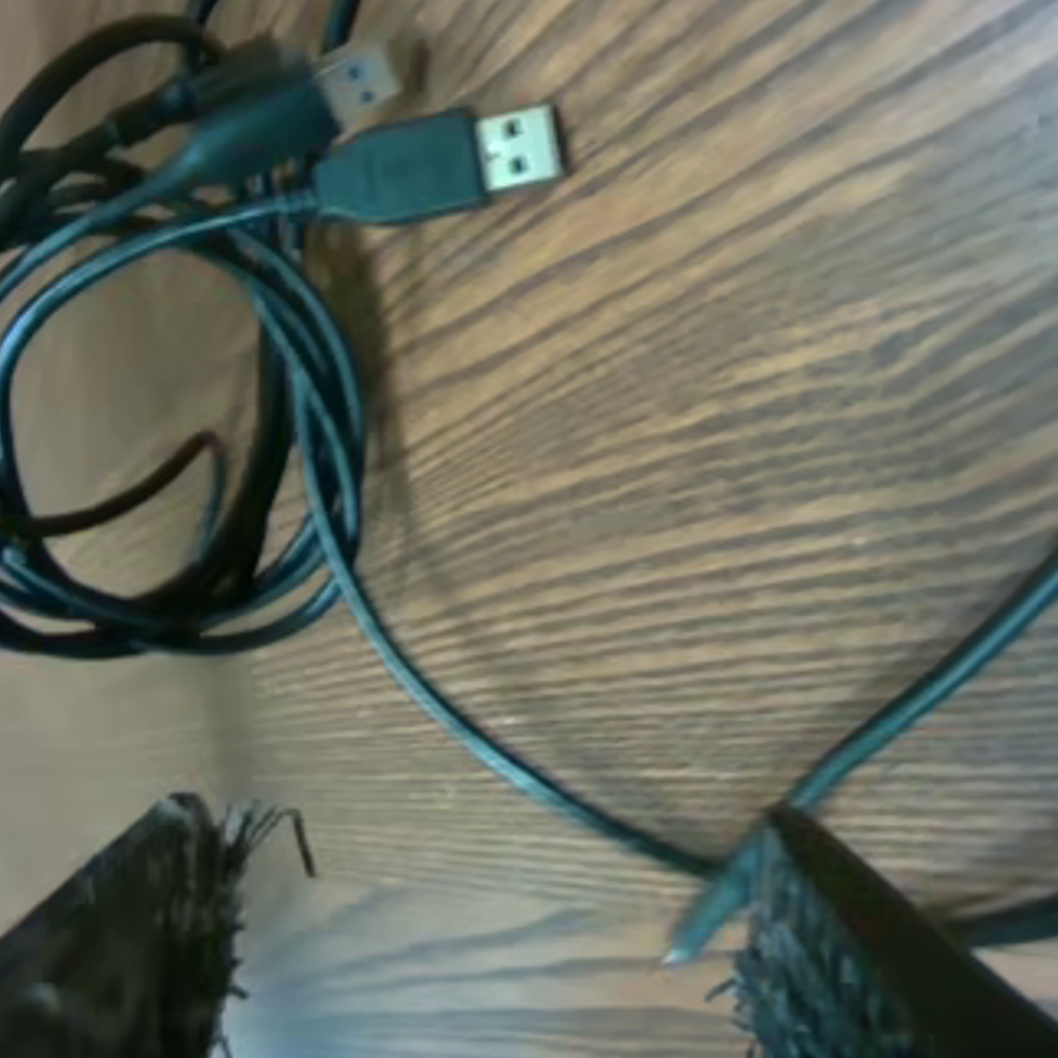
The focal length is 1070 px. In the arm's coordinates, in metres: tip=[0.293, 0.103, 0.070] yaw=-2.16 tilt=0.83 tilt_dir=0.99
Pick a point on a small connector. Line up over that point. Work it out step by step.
Small connector: pixel (407, 171)
Where the gripper would land: (942, 558)
Offset right in the picture ≈ -0.100 m
Offset up in the picture ≈ 0.040 m
Picture right, in the arm's axes = (cos(yaw), sin(yaw)) = (cos(-2.16), sin(-2.16)) = (-0.556, -0.831)
Picture up, in the arm's axes = (-sin(yaw), cos(yaw)) = (0.831, -0.556)
Move = offset right × picture right + offset up × picture up = -0.100 × (-0.556, -0.831) + 0.040 × (0.831, -0.556) = (0.089, 0.061) m
New position = tip + move = (0.293, 0.103) + (0.089, 0.061) = (0.382, 0.164) m
Length of the move = √(0.089² + 0.061²) = 0.108 m
Lined up already (within 0.02 m)? 0.108 ≥ 0.02, so no
